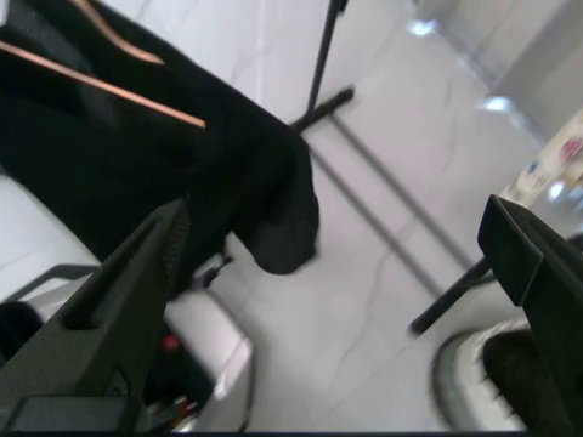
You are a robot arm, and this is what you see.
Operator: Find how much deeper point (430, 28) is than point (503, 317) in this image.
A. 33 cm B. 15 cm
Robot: A
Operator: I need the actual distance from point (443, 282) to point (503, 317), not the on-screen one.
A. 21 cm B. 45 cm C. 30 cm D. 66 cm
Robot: A
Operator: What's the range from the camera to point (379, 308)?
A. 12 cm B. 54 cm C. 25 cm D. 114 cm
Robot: D
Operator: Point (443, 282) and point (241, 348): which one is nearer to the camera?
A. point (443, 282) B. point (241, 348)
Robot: B
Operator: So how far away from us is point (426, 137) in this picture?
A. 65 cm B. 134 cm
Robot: B
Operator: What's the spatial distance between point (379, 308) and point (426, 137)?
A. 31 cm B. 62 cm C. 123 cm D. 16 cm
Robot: B
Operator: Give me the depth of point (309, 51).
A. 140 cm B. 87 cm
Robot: A
